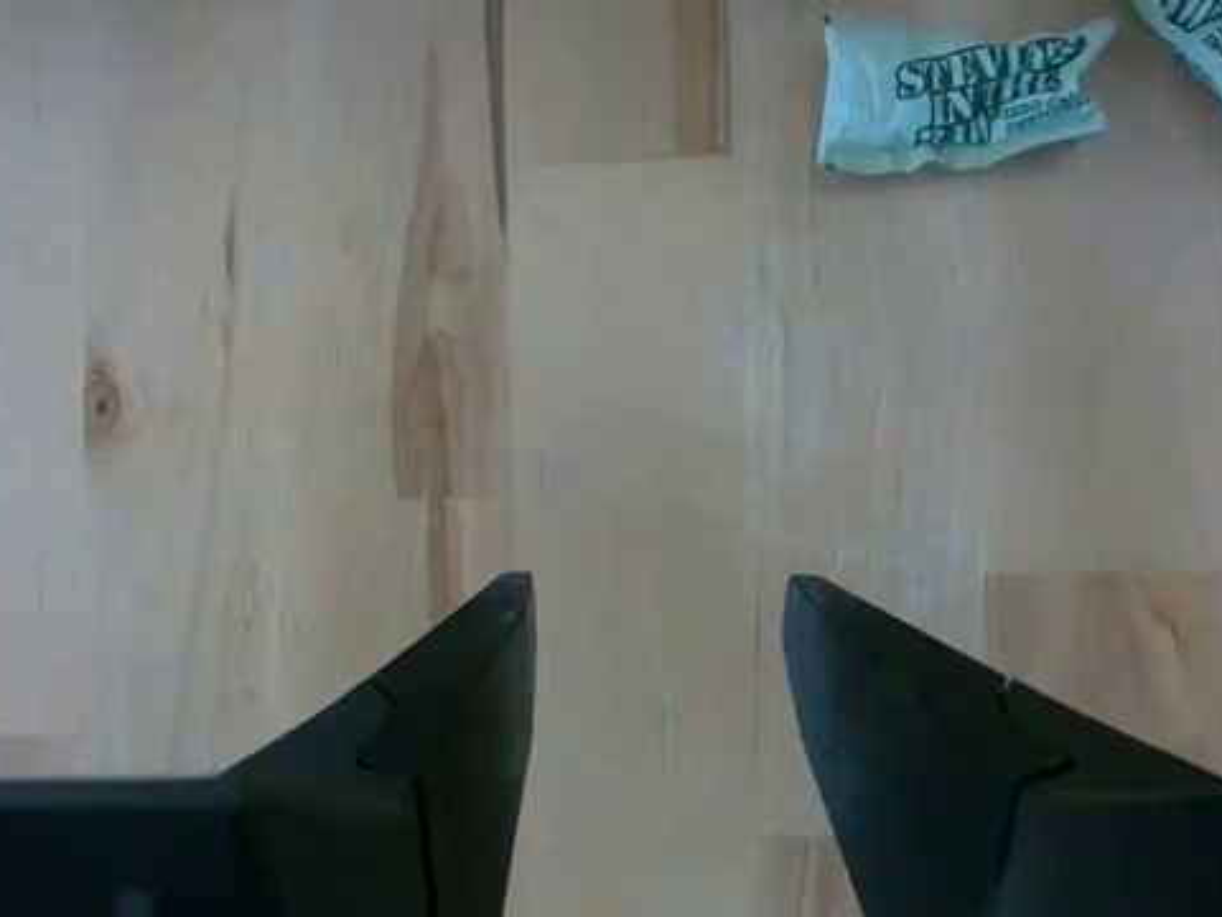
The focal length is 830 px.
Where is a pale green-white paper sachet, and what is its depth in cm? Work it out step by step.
Position in the image: (950, 100)
Edges: (826, 96), (1088, 99)
Apparent size = √((1088 - 826)² + (99 - 96)²) = 262 px
Actual size ≈ 4.4 cm
Depth = focal length · actual size / apparent size = 830 · 4.4 / 262 = 13.9 cm
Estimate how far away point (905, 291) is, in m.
0.152
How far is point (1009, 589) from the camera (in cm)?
15.0
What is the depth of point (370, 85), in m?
0.162
